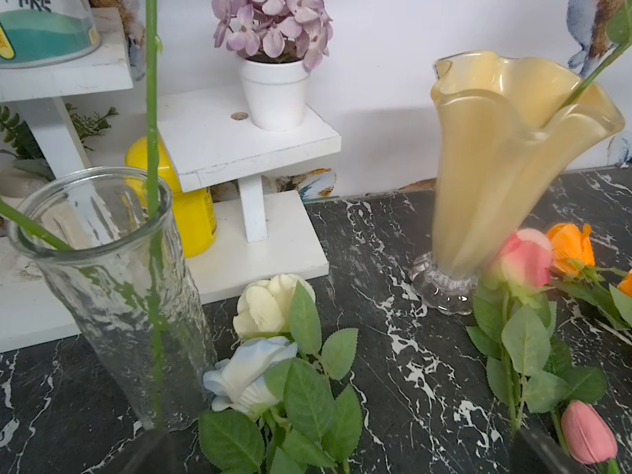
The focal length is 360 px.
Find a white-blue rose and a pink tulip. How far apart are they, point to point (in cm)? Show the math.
White-blue rose: pixel (235, 381), depth: about 28.4 cm
Pink tulip: pixel (592, 443), depth: about 28.9 cm
Gap across the image: about 29.0 cm
Depth gap = 28.9 - 28.4 = 0.5 cm
Total distance = sqrt(gap across the image^2 + depth gap^2) = sqrt(29.0^2 + 0.5^2) = 29.0 cm
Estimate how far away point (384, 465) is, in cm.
29.4
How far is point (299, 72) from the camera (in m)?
0.303
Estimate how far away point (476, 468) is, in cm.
29.8
